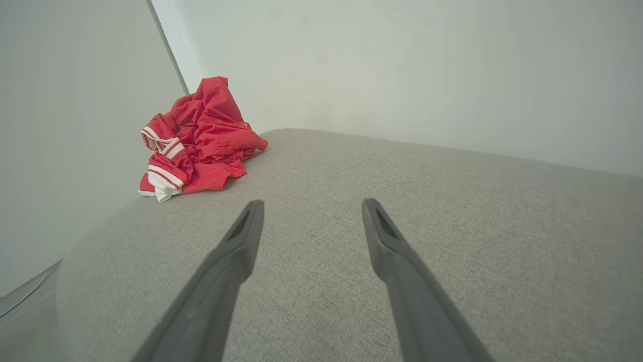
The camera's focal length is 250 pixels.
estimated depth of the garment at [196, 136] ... 0.416 m
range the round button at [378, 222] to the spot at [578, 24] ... not in the image
